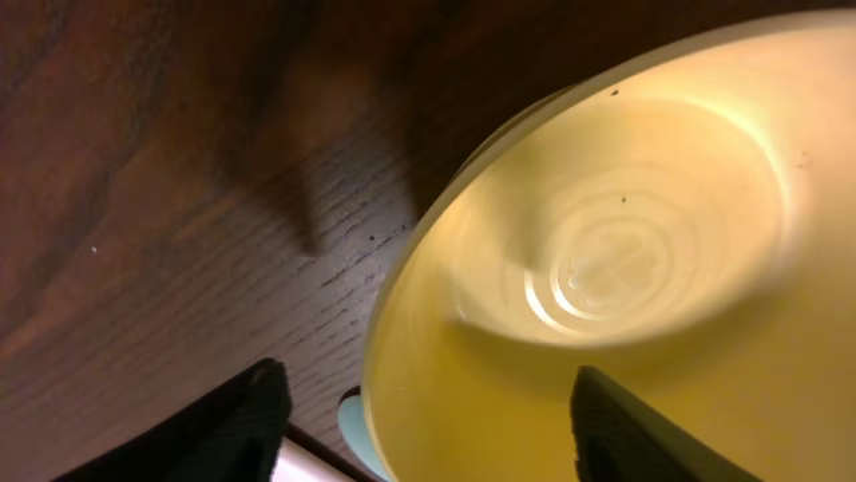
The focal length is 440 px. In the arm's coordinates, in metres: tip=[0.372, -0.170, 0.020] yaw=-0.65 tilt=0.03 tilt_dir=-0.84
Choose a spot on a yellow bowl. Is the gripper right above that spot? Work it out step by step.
Yellow bowl: at (629, 247)
Going straight down, the gripper lands at: (423, 398)
Offset right in the picture ≈ 0.054 m
Offset up in the picture ≈ 0.022 m
Picture right, in the arm's axes = (cos(yaw), sin(yaw)) = (cos(-0.65), sin(-0.65)) = (0.796, -0.605)
Picture up, in the arm's axes = (-sin(yaw), cos(yaw)) = (0.605, 0.796)
Move = offset right · picture right + offset up · picture up = 0.054 · (0.796, -0.605) + 0.022 · (0.605, 0.796) = (0.056, -0.015) m
Goal = tip + move = (0.372, -0.170) + (0.056, -0.015) = (0.428, -0.185) m
Length of the move = √(0.056² + (-0.015)²) = 0.058 m
Lined up (within 0.02 m)? 0.058 ≥ 0.02, so no
